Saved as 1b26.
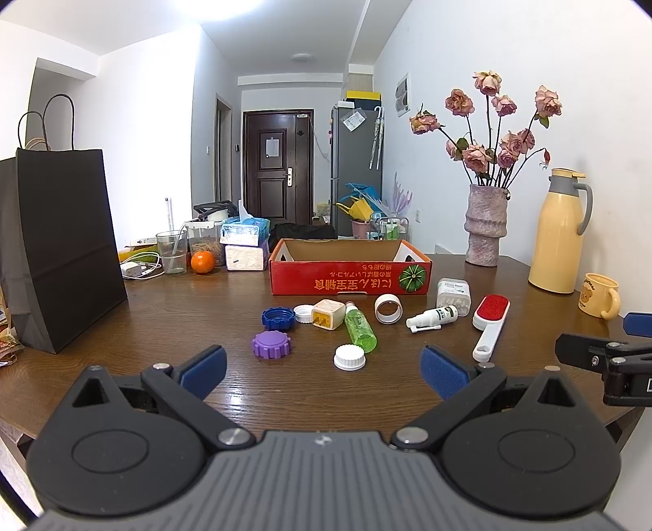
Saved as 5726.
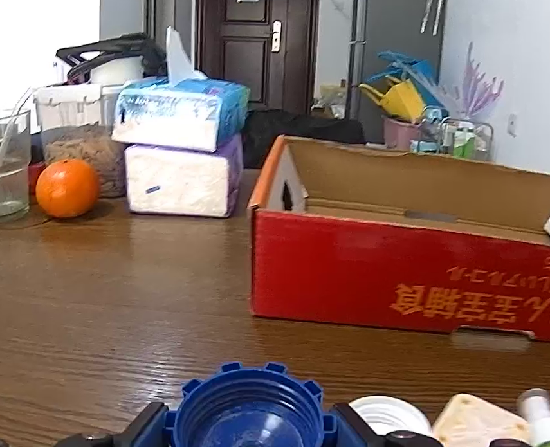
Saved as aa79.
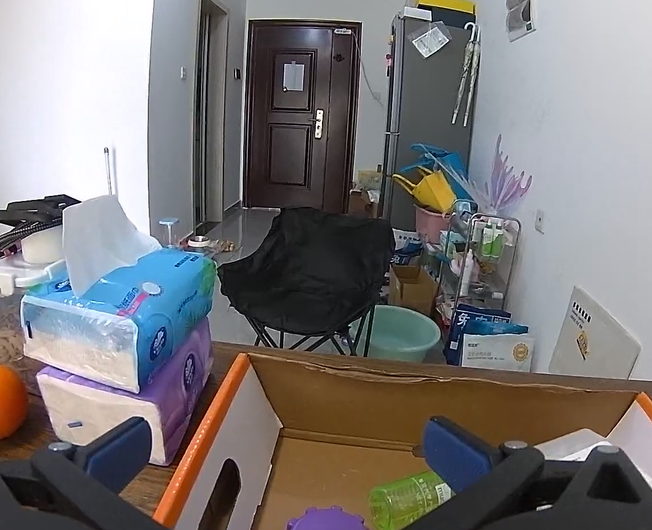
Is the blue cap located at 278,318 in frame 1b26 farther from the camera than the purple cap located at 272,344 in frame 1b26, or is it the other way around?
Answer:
I'd go with the blue cap.
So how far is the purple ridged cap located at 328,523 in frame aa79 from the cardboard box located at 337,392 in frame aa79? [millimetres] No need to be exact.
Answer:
About 97 mm.
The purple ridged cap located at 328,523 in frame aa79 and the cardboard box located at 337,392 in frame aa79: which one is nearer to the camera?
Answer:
Closer: the purple ridged cap
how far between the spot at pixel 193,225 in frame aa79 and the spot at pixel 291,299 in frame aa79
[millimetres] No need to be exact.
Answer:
The distance is about 2078 mm.
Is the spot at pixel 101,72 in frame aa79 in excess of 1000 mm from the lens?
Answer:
yes
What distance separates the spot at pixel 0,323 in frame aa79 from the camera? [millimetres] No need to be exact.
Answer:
The camera is 281 mm from the spot at pixel 0,323 in frame aa79.
